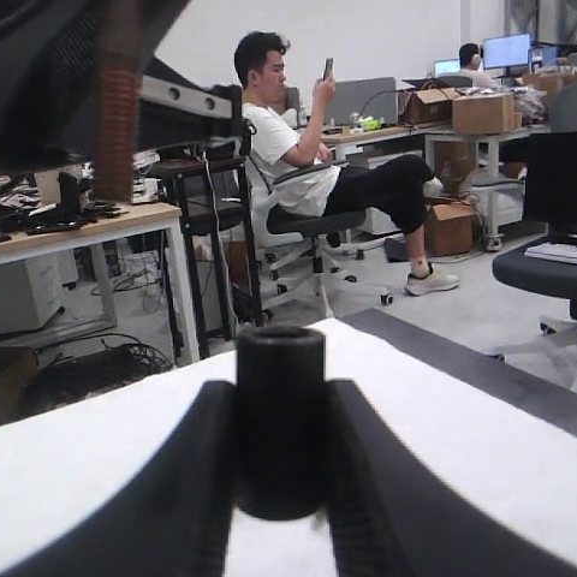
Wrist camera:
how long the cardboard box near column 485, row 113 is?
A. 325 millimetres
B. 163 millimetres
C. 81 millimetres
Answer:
A.
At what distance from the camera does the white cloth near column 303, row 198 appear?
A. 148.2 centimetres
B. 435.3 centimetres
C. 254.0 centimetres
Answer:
C.
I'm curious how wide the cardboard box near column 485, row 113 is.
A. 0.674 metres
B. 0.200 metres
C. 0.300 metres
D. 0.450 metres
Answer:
B.
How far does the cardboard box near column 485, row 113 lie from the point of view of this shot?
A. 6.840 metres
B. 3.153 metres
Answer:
B.
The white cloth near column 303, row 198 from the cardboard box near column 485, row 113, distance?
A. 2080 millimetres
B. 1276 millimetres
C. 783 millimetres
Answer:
B.
